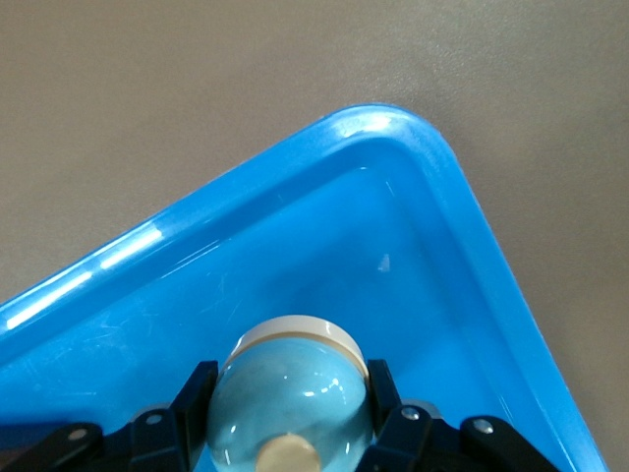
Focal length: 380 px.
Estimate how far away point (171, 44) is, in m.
0.174
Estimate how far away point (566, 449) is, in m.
0.169
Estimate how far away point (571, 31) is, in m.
0.171
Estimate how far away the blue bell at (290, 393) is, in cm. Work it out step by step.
Actual size ≈ 5.4 cm
Endpoints: (213, 393), (369, 393)
Size in pixels = 369 − 213 = 156 px
Depth = focal length × actual size / size in pixels = 380 × 5.4 / 156 = 13.2 cm
